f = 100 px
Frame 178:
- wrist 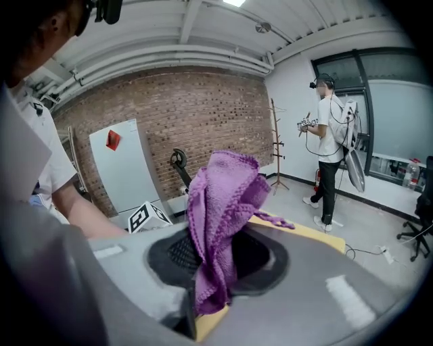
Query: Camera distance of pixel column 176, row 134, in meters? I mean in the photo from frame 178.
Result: about 1.45m
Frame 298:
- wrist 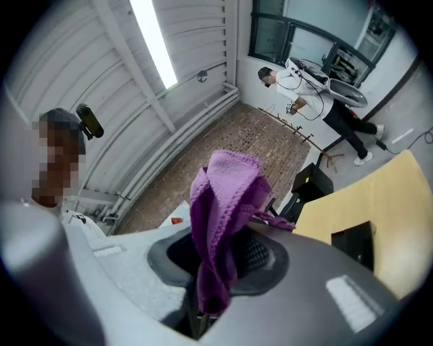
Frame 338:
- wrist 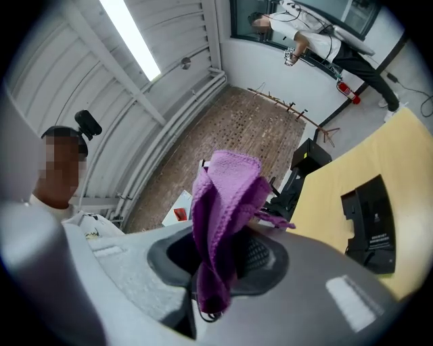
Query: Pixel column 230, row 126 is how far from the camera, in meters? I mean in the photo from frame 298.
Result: about 2.21m
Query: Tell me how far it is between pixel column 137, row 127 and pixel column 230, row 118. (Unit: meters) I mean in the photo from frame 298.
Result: about 1.94m
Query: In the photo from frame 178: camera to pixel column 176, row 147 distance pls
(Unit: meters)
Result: about 1.50m
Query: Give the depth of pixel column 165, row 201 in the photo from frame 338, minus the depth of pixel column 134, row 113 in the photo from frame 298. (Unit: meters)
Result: 0.61m
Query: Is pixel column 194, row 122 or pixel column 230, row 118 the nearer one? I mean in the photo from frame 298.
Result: pixel column 194, row 122
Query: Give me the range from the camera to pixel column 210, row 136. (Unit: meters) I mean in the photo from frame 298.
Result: about 2.15m
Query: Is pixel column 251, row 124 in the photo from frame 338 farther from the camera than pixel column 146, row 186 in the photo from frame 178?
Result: yes
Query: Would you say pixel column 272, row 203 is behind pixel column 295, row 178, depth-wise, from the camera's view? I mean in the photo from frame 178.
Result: no
